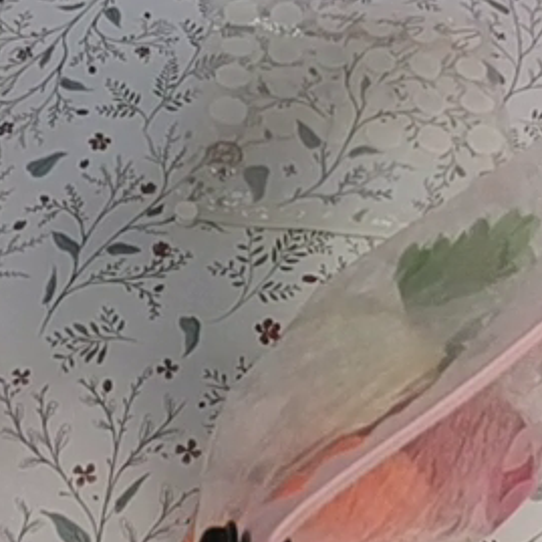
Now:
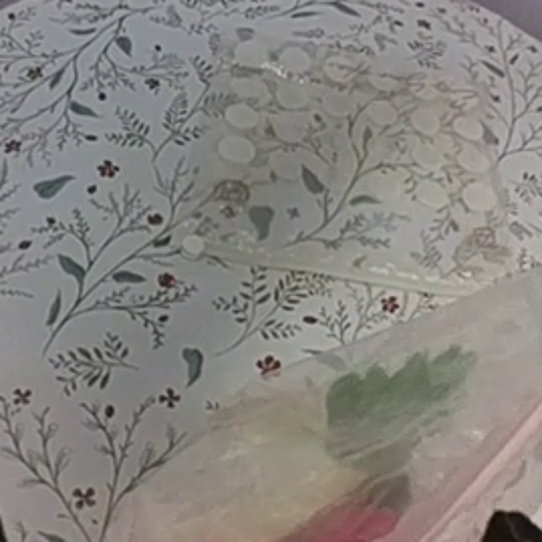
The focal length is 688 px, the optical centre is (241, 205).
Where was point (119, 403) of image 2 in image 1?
[117, 377]
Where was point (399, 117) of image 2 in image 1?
[398, 63]
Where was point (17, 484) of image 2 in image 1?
[19, 464]
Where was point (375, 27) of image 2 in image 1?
out of view
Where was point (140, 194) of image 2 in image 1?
[132, 164]
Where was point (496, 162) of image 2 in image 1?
[503, 101]
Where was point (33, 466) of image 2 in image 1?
[34, 445]
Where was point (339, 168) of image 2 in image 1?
[336, 120]
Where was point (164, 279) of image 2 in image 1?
[158, 248]
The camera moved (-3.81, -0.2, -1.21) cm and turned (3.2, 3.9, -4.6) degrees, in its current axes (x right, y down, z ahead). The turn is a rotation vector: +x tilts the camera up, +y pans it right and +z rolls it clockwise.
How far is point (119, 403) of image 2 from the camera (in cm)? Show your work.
Match in image 1: (117, 377)
Lens distortion: too large to triangulate
Depth by eye ≈ 41.0 cm
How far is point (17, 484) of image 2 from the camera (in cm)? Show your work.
Match in image 1: (19, 464)
Lens distortion: too large to triangulate
Depth by eye ≈ 36.7 cm
